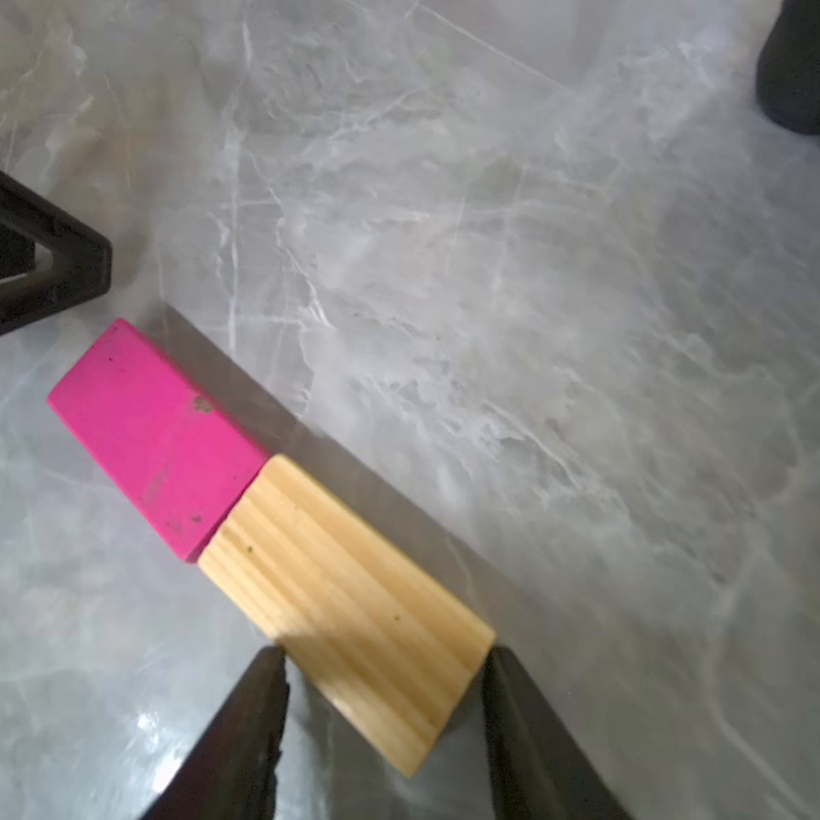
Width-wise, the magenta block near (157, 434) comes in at 2.9 centimeters.
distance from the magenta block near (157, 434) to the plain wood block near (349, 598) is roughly 5.9 centimeters
